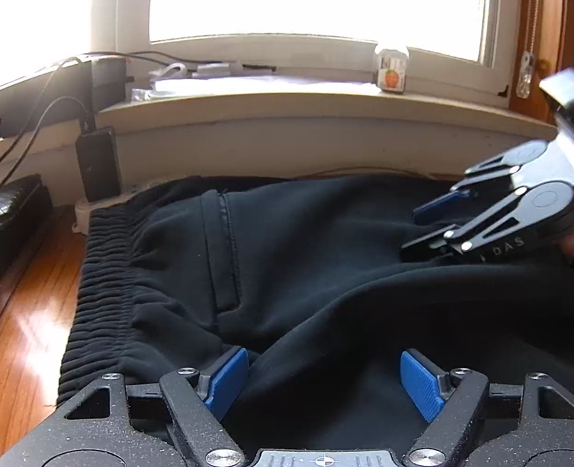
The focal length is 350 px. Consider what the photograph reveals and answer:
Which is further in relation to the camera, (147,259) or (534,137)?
(534,137)

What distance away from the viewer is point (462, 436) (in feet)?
0.168

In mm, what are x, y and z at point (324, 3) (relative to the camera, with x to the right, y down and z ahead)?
(46, -349, 438)

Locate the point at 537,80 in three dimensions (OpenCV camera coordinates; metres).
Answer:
(0.438, -0.294, 0.462)

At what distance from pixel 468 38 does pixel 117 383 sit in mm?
688

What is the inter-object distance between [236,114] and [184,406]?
1.058 ft

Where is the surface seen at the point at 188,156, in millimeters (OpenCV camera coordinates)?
(-111, -88, 373)

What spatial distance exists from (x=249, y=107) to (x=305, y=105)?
6.0 centimetres

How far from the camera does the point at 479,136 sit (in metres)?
0.463

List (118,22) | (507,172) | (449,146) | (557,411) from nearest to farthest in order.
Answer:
(557,411) → (507,172) → (118,22) → (449,146)

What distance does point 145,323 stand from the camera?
0.143 m

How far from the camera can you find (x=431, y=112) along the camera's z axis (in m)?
0.390

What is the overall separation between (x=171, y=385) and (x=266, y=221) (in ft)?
0.536

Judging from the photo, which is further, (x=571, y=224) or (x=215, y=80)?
(x=215, y=80)

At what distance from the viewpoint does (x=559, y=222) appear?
14.4 centimetres

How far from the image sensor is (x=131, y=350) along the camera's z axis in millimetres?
131

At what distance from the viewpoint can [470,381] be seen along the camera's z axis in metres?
0.072

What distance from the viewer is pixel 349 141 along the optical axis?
1.392ft

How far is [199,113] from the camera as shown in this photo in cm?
33.6

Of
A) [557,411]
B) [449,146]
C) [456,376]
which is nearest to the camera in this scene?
[557,411]

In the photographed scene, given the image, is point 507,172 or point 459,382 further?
point 507,172

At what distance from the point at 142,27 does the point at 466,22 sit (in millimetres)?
532

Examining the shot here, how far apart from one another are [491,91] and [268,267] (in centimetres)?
58.3
